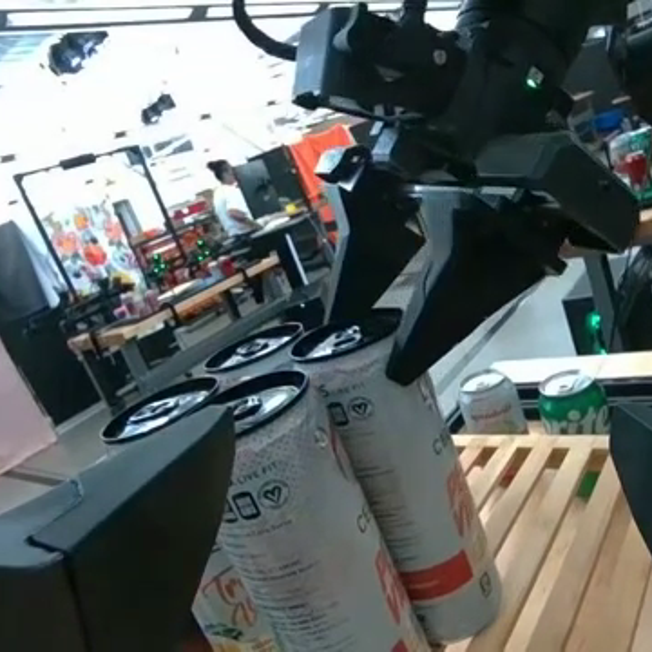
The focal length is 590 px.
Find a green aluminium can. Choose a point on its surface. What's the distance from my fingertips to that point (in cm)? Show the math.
Where the fingertips would meet: at (429, 433), depth: about 11.0 cm
Green aluminium can: at (575, 404), depth: about 56.5 cm
Ahead = object depth - fingertip depth = 56.5 - 11.0 = 45.5 cm
Right of the fingertips: about 18.3 cm
Down from the fingertips: about 5.2 cm
Straight-line distance = sqrt(ahead^2 + right^2 + down^2) = sqrt(45.5^2 + 18.3^2 + 5.2^2) = 49.3 cm
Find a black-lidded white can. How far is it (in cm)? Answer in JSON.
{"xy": [256, 355], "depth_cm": 28.7}
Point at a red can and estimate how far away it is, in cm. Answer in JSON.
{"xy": [634, 160], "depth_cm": 194.2}
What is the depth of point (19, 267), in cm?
394.0
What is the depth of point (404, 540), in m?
0.257
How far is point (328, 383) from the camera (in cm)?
23.8
